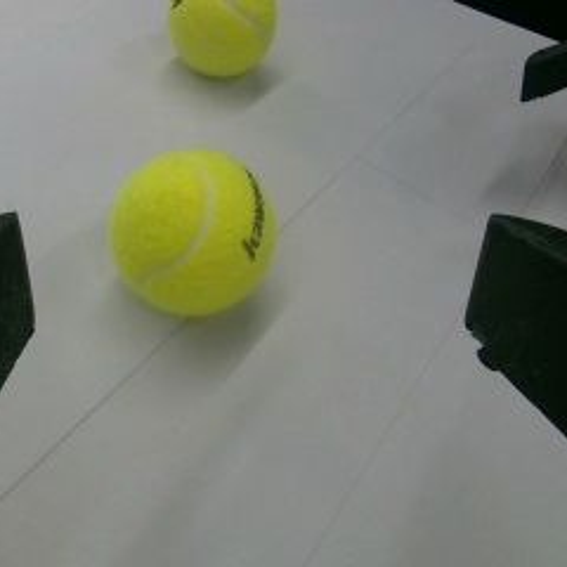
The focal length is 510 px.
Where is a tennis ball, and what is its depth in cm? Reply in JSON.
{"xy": [190, 218], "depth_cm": 17.9}
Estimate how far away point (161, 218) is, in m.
0.179
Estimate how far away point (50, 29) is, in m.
0.352
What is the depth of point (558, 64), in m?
0.265
